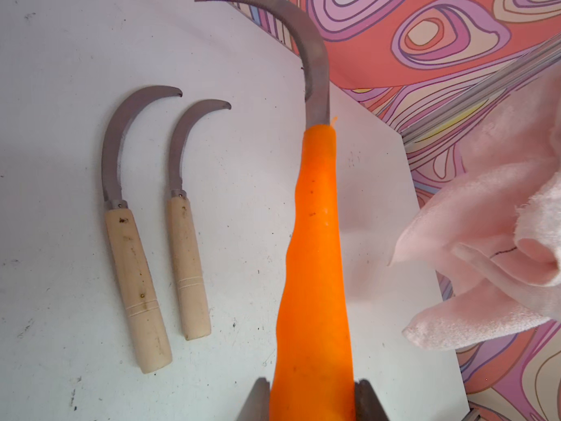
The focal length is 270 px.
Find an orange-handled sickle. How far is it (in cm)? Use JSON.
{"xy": [312, 391], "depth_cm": 7.6}
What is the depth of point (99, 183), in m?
0.238
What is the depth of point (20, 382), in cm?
17.7
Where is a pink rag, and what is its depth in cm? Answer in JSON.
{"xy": [481, 229], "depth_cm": 29.6}
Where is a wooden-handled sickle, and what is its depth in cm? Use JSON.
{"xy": [136, 287], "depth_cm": 21.6}
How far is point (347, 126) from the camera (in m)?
0.596
